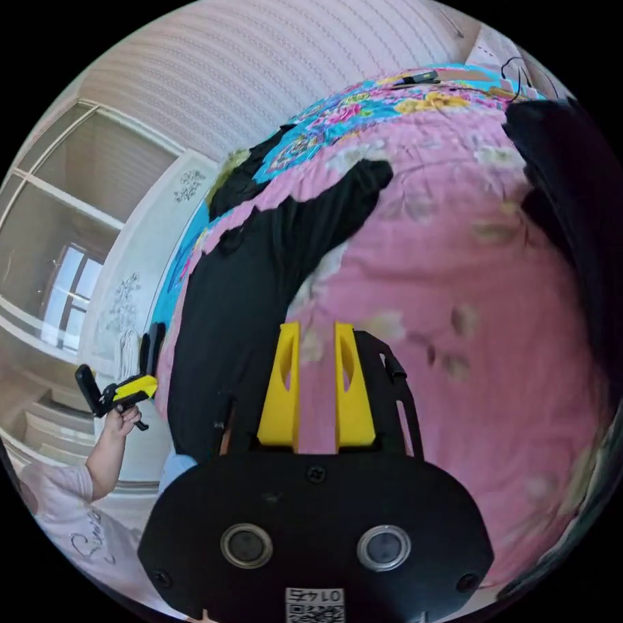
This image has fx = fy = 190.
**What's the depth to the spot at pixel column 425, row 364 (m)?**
roughly 0.154 m

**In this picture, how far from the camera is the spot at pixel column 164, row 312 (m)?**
roughly 0.931 m

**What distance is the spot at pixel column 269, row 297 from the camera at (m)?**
roughly 0.327 m

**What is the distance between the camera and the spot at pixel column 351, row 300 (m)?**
roughly 0.227 m

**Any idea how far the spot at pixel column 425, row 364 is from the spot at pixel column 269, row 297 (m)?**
roughly 0.257 m

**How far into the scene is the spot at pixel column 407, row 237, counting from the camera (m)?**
roughly 0.200 m

